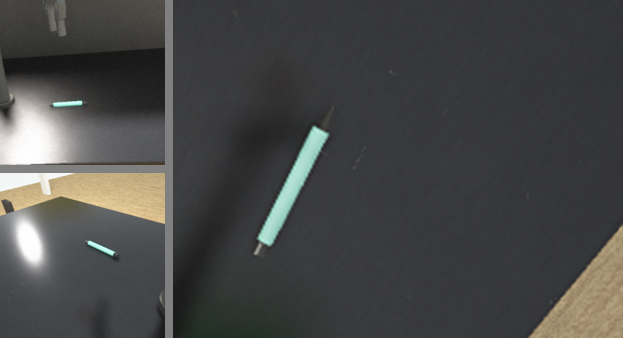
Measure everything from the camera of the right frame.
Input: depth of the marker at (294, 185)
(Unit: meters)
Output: Its depth is about 0.358 meters.
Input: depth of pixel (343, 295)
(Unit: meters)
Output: Its depth is about 0.402 meters.
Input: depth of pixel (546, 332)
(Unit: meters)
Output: Its depth is about 1.211 meters.
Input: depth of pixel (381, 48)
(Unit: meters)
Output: Its depth is about 0.373 meters.
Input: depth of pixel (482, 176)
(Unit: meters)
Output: Its depth is about 0.415 meters.
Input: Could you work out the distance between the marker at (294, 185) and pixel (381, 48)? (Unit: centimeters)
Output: It comes to 12.7 centimeters.
